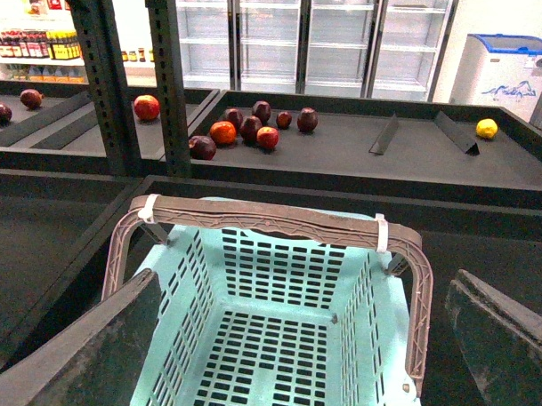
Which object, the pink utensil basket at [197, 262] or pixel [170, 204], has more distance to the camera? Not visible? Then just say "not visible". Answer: not visible
At which pixel can you see the mint slotted plastic basket, and how far away, in millimetres? Not visible? Then just say "not visible". Answer: [279, 270], 570 mm
